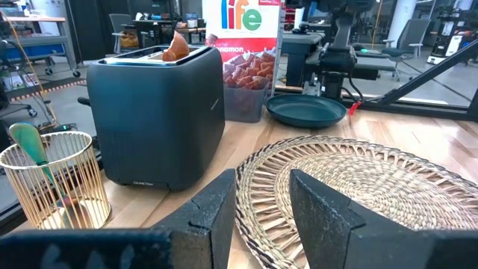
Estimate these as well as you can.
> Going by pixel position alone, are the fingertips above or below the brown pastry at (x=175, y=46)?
Below
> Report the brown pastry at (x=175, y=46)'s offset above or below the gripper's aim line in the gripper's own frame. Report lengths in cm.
Up by 5.9 centimeters
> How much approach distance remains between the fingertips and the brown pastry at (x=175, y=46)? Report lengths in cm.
24.8 centimeters
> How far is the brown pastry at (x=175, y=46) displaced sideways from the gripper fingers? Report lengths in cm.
Left by 9.9 centimeters
